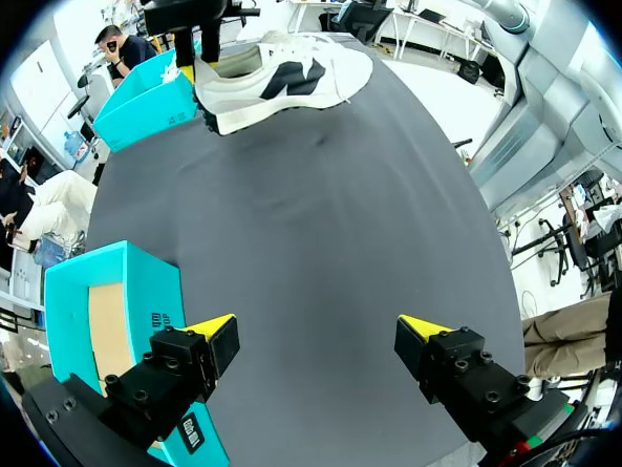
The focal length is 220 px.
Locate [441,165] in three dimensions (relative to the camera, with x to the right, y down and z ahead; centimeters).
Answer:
(29.9, -15.9, 43.2)

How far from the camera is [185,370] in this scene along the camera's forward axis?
0.054 meters

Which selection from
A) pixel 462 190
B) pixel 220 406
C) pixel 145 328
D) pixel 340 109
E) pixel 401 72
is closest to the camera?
pixel 145 328

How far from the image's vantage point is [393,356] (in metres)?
0.290

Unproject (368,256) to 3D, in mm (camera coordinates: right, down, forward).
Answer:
(93, 37, 349)

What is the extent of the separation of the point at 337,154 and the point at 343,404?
0.450m

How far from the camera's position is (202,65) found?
193 millimetres

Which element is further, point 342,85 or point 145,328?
point 342,85

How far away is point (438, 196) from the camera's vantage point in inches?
15.69

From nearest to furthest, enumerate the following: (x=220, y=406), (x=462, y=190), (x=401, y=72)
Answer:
(x=220, y=406) → (x=462, y=190) → (x=401, y=72)

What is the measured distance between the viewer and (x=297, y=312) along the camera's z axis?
12.39 inches

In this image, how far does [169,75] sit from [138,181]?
1.194 feet

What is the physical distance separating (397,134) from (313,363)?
0.501 metres

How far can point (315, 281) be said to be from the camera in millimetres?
332

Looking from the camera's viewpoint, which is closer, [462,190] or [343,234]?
[343,234]

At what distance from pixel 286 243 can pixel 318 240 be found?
0.167 ft

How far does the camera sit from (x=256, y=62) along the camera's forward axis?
215 mm

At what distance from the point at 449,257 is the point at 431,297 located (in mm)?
86

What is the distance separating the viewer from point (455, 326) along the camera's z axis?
30.4 centimetres

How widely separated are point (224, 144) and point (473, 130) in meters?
2.331

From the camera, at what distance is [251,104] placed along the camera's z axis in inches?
9.98

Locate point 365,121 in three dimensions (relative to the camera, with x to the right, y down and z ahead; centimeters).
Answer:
(12.9, -26.9, 47.1)

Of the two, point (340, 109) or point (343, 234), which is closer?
point (343, 234)
